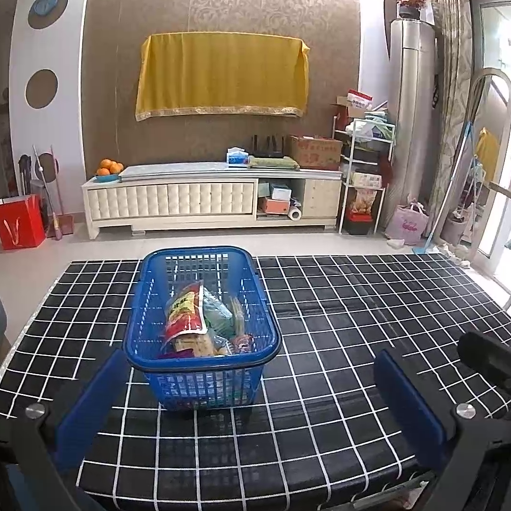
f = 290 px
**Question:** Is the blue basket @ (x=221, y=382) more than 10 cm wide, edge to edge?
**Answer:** Yes

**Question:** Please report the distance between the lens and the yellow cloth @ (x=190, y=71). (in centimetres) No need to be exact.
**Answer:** The yellow cloth @ (x=190, y=71) sits about 160 cm away.

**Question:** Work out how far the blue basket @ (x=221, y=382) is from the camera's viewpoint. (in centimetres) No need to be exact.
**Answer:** Around 32 cm.

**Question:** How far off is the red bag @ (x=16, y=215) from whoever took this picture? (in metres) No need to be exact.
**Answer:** Depth: 1.51 m.

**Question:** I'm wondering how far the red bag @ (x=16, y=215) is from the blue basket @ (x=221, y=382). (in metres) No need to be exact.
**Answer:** The distance is about 2.02 m.

